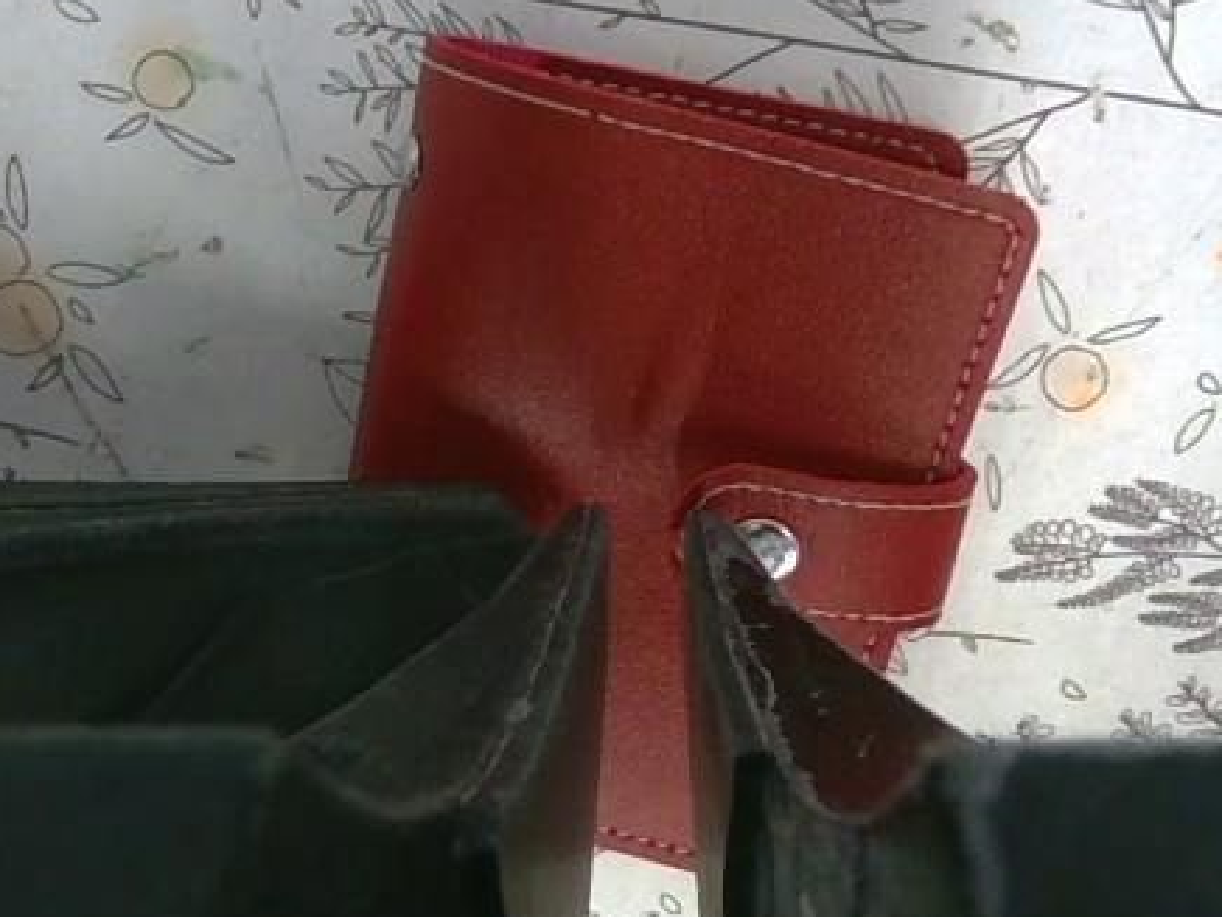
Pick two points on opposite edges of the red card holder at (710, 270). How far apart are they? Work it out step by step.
True span: about 8.2 cm
Edges: (360, 409), (959, 529)
Span in the image = sqrt((959 - 360)^2 + (529 - 409)^2) = 611 px
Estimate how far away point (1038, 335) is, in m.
0.167
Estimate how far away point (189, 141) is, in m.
0.167
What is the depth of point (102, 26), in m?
0.163
